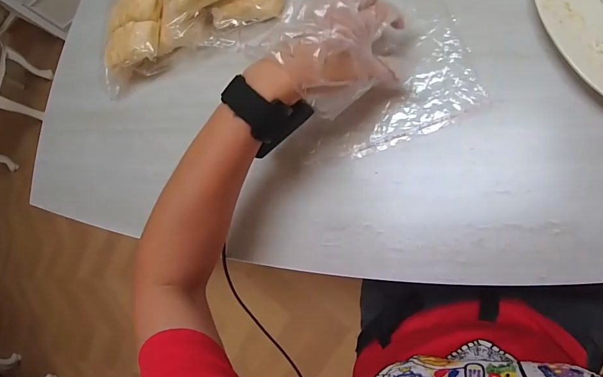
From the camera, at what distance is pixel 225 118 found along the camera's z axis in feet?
0.980

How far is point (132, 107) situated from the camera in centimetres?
52.7

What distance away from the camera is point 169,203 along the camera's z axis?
0.309 meters

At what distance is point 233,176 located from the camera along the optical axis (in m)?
0.303

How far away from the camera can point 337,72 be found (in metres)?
0.307

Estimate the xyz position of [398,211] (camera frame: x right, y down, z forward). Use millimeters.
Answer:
(91, 23, 366)

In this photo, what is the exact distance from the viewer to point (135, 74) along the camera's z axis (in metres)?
0.524

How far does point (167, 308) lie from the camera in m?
0.290

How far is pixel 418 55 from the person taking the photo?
0.375m

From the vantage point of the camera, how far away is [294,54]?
288 millimetres

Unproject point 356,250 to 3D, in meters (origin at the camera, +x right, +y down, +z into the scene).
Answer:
(0.052, 0.060, 0.379)
